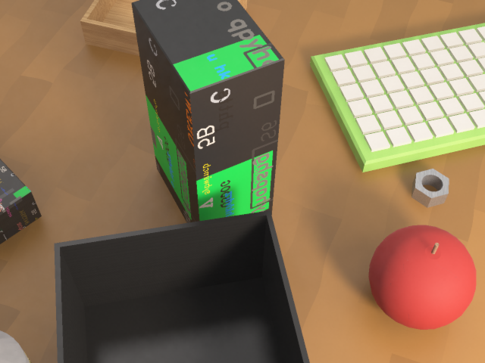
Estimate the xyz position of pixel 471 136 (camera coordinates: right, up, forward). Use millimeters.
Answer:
(190, 37, 550)

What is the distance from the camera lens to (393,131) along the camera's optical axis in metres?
0.55

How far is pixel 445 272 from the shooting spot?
41.9 cm

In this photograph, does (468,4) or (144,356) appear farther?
(468,4)

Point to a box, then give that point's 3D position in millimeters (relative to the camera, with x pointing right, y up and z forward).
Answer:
(211, 104), at (-18, 44, 379)

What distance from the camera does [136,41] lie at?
60.9 cm

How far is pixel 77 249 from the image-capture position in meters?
0.41

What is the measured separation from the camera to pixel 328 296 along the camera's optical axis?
0.48 m

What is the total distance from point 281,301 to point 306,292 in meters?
0.08

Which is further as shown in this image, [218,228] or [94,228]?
[94,228]

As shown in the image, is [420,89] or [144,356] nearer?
[144,356]

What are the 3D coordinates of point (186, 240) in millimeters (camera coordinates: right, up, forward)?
(-35, -37, 423)

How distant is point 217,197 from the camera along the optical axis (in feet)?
1.49

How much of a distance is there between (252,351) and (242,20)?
0.22 metres

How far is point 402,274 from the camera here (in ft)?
1.39

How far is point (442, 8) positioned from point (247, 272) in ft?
1.20

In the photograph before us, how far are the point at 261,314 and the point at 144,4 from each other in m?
0.22

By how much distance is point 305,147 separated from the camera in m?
0.56
